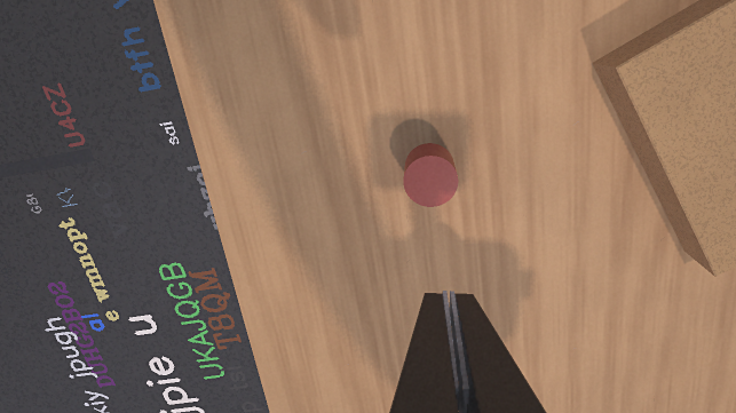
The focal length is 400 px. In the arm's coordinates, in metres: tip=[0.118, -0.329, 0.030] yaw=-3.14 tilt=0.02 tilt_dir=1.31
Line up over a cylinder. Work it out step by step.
Cylinder: pixel (430, 175)
Where the gripper would land: (434, 181)
Gap right in the image ≈ -0.002 m
Gap up in the image ≈ 0.004 m
Image right, in the arm's axes = (cos(yaw), sin(yaw)) = (cos(-3.14), sin(-3.14)) = (-1.000, -0.002)
Image up, in the arm's axes = (-sin(yaw), cos(yaw)) = (0.002, -1.000)
Move = gap right * image right + gap up * image up = -0.002 * (-1.000, -0.002) + 0.004 * (0.002, -1.000) = (0.002, -0.004) m
New position = tip + move = (0.118, -0.329) + (0.002, -0.004) = (0.120, -0.333) m
Length of the move = sqrt(0.002^2 + (-0.004)^2) = 0.004 m
Lined up already (within 0.02 m)? 0.004 < 0.02, so yes
